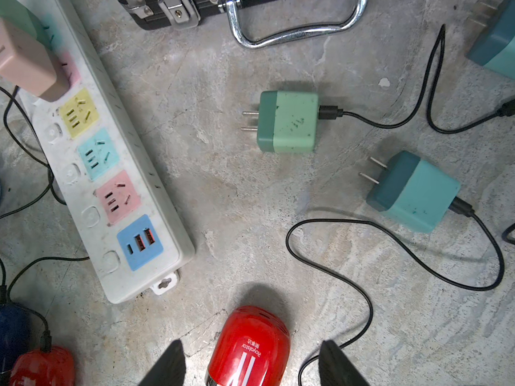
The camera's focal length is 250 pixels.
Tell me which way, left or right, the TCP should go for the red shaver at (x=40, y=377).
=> Left.
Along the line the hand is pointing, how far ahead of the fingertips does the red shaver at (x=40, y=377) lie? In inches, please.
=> 2.9 inches.
